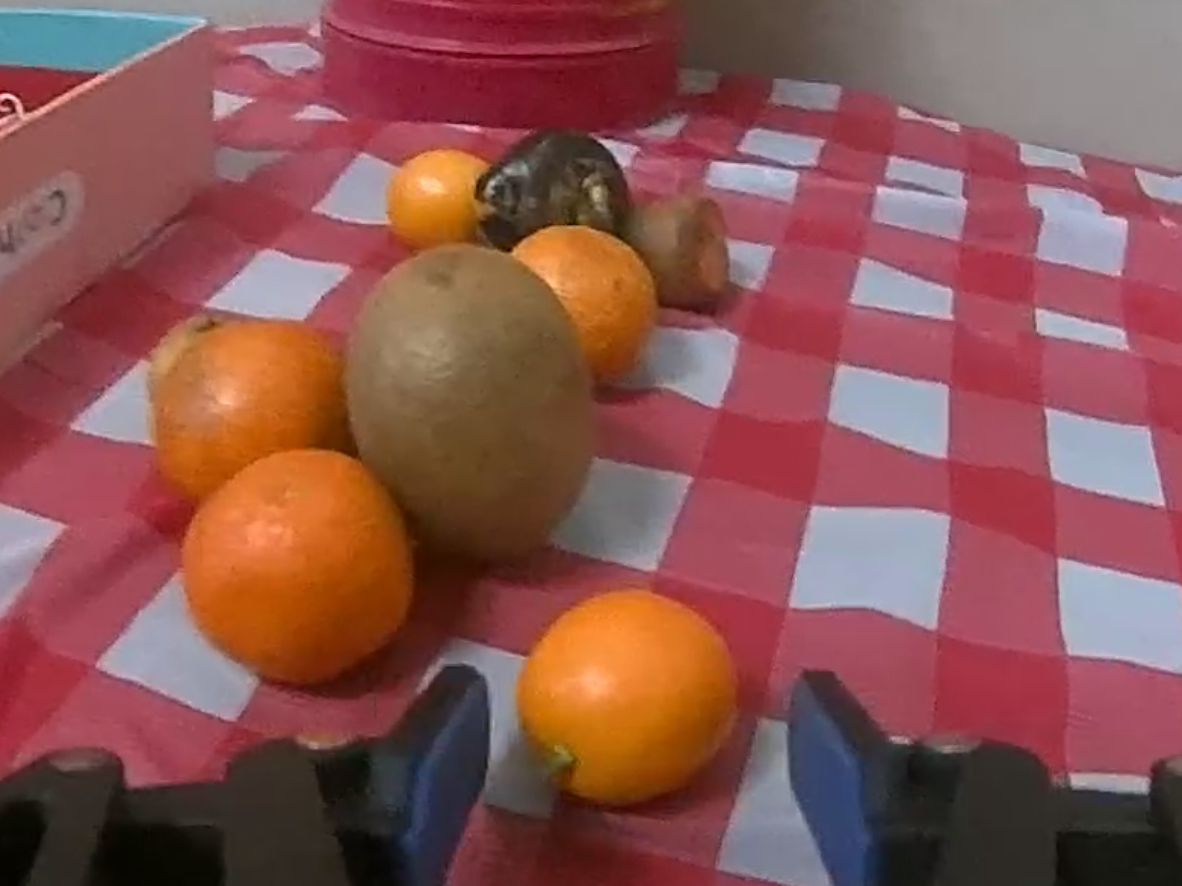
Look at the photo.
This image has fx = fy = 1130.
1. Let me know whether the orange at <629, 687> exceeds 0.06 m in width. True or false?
False
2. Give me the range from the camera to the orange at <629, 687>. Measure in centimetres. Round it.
16 cm or so.
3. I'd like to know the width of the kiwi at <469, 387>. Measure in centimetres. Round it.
Maybe 4 cm.
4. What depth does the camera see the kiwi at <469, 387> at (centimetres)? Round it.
About 19 cm.
